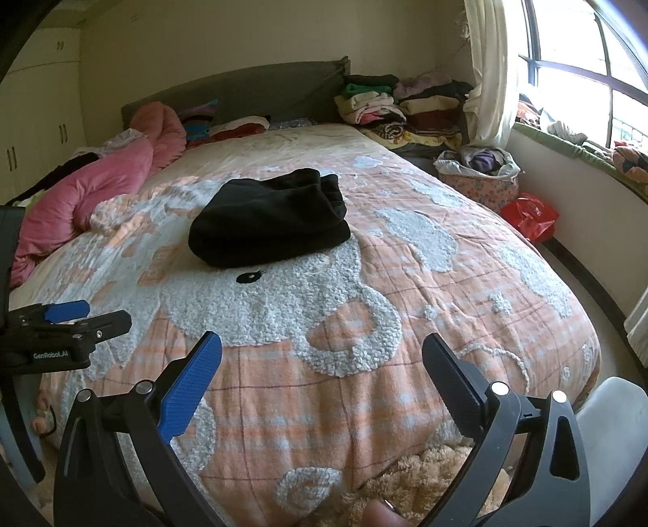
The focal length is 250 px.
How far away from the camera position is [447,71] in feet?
4.81

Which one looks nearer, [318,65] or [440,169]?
[440,169]

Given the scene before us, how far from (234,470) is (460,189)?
5.144 feet

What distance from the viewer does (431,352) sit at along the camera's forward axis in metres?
0.10

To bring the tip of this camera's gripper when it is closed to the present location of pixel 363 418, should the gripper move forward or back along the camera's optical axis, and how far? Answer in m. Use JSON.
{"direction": "forward", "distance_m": 0.025}

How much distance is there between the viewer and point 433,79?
53.30 inches

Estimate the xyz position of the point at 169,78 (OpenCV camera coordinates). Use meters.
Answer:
(-1.442, -1.767, 1.502)

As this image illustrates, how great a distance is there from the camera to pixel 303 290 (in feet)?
0.83

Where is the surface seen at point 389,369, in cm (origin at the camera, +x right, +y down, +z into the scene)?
(5.3, 8.2, 17.9)

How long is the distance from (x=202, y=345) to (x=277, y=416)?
103 millimetres

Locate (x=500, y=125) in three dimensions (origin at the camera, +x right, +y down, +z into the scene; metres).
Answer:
(1.127, -0.889, 1.074)

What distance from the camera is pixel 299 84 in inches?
65.38

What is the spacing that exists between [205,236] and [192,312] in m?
0.09

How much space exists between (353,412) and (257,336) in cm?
10.6

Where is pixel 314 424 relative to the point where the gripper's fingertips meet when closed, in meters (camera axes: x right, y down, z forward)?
(-0.006, 0.078, 0.025)

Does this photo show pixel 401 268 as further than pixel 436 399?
Yes

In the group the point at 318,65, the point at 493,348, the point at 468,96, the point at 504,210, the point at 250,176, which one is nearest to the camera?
the point at 493,348

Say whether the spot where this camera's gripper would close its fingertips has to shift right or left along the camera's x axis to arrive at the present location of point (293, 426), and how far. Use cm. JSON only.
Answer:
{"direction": "left", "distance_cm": 2.1}

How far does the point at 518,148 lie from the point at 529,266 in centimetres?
156.8

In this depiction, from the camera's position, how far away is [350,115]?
1537 mm

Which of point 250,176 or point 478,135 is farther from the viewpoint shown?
point 478,135

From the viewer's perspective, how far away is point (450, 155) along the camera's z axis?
1.35 meters

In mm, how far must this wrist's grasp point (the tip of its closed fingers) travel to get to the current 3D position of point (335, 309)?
103

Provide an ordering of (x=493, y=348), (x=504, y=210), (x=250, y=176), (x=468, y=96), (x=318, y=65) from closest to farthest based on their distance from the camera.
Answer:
(x=493, y=348) → (x=250, y=176) → (x=504, y=210) → (x=468, y=96) → (x=318, y=65)

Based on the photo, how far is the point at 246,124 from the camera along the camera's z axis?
1.58 m

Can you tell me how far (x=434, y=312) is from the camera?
8.69 inches

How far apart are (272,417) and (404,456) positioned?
104 mm
